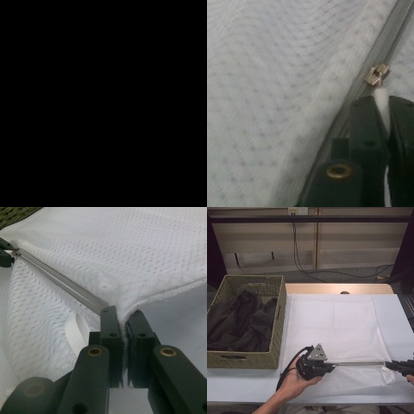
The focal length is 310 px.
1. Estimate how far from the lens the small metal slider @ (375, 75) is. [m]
About 0.123 meters
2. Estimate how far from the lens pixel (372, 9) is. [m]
About 0.131 meters
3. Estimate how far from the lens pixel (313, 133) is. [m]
About 0.112 meters
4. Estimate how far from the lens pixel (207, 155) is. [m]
About 0.147 meters
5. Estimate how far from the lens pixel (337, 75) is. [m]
About 0.115 meters
